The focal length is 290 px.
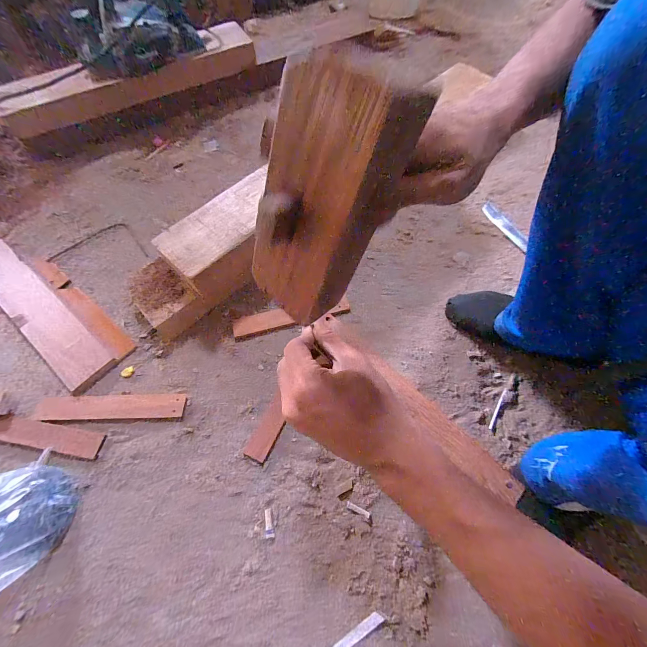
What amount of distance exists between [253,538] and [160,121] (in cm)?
101.6

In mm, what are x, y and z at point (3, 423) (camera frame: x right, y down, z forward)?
(-522, 163, 471)

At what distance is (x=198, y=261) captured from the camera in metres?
0.449

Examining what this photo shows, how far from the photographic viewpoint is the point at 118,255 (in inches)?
25.08

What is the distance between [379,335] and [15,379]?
2.122ft

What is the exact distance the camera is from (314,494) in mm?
421

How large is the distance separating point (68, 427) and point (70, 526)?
0.468 feet

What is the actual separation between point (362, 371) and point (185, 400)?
0.371 metres

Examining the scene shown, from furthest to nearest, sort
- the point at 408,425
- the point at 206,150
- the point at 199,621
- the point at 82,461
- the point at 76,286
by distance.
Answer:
the point at 206,150
the point at 76,286
the point at 82,461
the point at 199,621
the point at 408,425

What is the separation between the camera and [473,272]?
1.930 feet

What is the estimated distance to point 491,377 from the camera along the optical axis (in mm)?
493

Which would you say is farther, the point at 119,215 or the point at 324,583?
the point at 119,215

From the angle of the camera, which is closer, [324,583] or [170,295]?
[324,583]

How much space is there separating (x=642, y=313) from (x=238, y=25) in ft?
3.772

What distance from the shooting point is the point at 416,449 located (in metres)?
0.209

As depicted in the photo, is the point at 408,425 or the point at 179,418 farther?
the point at 179,418

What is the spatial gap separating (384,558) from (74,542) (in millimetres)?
437

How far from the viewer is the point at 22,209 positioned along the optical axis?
713mm

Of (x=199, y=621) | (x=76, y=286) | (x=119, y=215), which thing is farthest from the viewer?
(x=119, y=215)

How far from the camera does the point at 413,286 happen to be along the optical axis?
574mm

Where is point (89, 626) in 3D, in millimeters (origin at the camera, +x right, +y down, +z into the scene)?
(-303, 393, 376)

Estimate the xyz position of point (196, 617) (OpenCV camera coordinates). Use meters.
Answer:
(-0.163, 0.378, 0.372)

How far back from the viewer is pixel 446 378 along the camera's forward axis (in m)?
0.492
